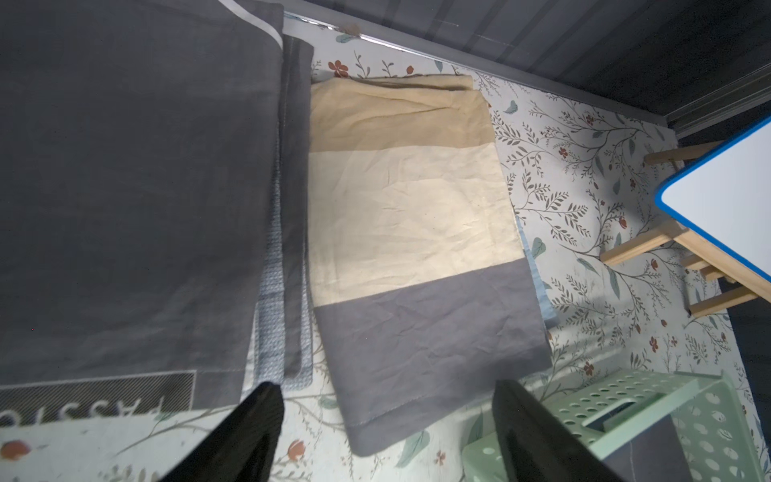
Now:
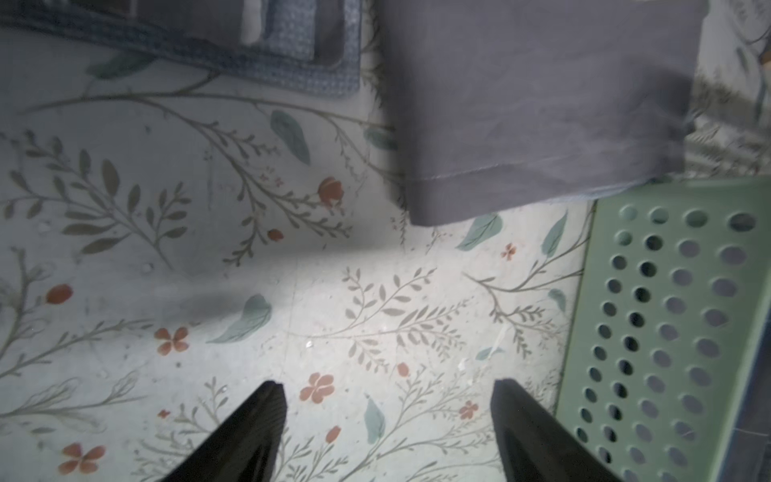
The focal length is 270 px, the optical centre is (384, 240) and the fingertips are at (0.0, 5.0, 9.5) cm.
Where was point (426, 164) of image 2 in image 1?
[352, 416]
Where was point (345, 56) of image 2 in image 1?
[303, 365]
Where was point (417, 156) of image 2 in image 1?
[346, 411]
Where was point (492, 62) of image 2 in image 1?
[387, 345]
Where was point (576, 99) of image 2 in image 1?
[454, 337]
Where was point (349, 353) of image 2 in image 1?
out of view
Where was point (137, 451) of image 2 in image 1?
out of view
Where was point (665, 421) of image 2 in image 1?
out of view
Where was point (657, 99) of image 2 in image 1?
[517, 317]
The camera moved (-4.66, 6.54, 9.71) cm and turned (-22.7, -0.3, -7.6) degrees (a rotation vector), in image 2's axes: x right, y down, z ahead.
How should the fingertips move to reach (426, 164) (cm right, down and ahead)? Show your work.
In image 1: (352, 416)
Lens distortion: small, but non-square pixels can throw off triangulation
Depth by eye ≈ 11.6 cm
Right of the camera ≈ 1.8 cm
Down from the camera ≈ -3.1 cm
Offset = (right, down, depth) - fingertips = (1.8, -3.1, 11.6) - (0.0, 5.0, 9.5) = (1.8, -8.1, 2.1) cm
Would the fingertips close on that exact spot? no
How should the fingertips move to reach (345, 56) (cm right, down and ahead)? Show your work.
In image 1: (303, 365)
Lens distortion: small, but non-square pixels can throw off triangulation
Depth by eye ≈ 11.1 cm
Right of the camera ≈ -1.6 cm
Down from the camera ≈ -7.1 cm
Offset = (right, down, depth) - fingertips = (-1.6, -7.1, 11.1) - (0.0, 5.0, 9.5) = (-1.6, -12.1, 1.6) cm
Would the fingertips close on that exact spot? no
